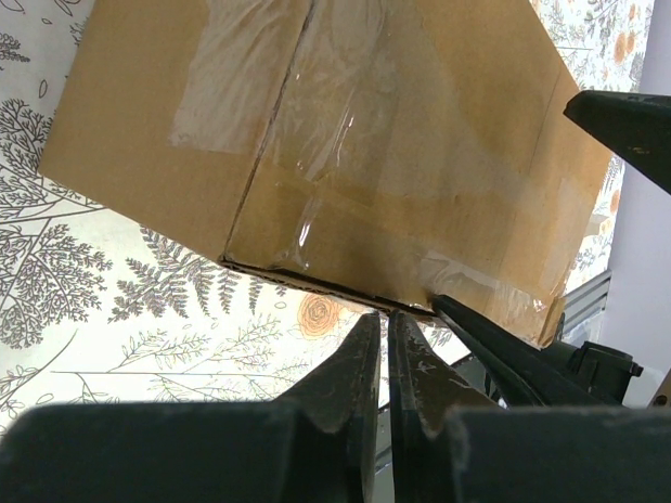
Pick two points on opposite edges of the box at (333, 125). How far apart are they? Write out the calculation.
Physical size ≈ 24.0 cm
Edge pixels: (75, 63), (599, 189)
Apparent size = √((599 - 75)² + (189 - 63)²) = 539 px
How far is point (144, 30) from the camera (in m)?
0.144
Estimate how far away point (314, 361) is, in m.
0.346
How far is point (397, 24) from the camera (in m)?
0.116
